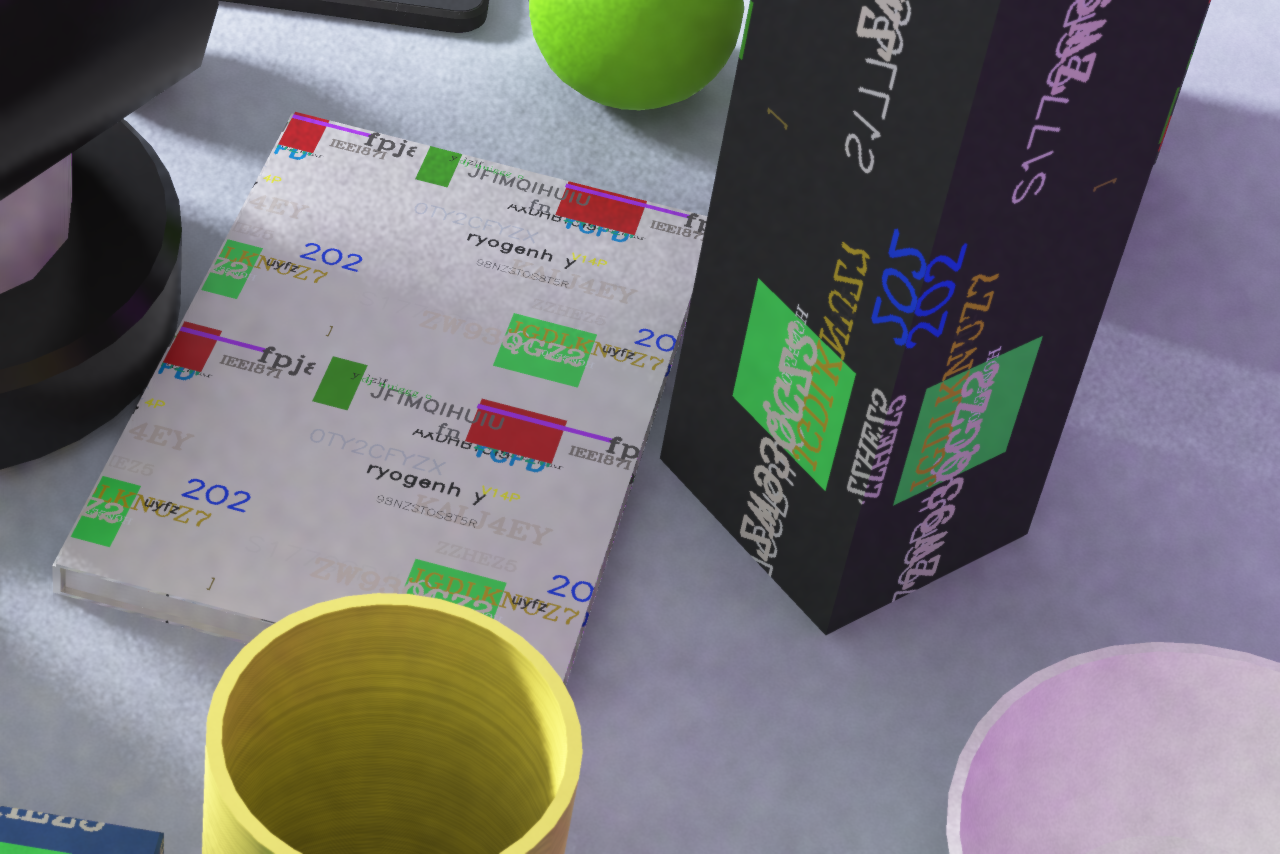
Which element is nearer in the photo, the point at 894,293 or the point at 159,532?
the point at 894,293

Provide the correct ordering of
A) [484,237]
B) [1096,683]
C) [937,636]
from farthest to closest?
[484,237] → [937,636] → [1096,683]

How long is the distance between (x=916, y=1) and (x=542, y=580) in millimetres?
186

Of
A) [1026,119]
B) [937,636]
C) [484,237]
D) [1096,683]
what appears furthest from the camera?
[484,237]

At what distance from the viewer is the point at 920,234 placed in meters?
0.617

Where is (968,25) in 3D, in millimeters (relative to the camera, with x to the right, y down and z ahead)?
(68, -83, 579)

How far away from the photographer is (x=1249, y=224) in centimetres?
84.9

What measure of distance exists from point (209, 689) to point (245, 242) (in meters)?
0.149

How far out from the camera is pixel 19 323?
701 millimetres

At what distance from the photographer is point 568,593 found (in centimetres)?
69.4

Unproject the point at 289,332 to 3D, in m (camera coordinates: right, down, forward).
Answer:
(-0.094, -0.025, 0.745)

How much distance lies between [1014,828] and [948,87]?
0.587 ft

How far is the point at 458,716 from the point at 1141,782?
183mm

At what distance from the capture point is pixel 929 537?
0.708 metres

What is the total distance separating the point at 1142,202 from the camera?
850mm

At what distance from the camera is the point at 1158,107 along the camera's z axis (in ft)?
2.088

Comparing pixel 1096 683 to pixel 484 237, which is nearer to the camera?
pixel 1096 683

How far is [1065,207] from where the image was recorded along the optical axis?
0.640 metres

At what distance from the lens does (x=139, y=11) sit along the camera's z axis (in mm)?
675

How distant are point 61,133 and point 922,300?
0.212 m

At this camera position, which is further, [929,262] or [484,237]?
[484,237]

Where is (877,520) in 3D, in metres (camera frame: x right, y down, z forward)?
(0.058, 0.023, 0.685)

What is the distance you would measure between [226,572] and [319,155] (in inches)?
6.34
